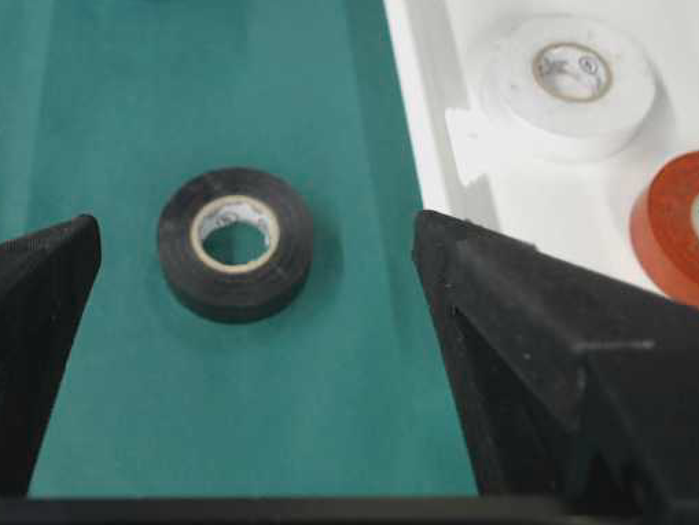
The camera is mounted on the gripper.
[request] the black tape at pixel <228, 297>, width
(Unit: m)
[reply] about 0.065 m
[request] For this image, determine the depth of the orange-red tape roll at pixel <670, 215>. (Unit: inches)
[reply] about 14.9 in
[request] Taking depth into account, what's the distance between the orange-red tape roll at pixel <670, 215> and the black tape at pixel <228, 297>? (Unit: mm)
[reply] about 190 mm
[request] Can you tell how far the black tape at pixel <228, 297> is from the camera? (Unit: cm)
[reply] about 36.3 cm
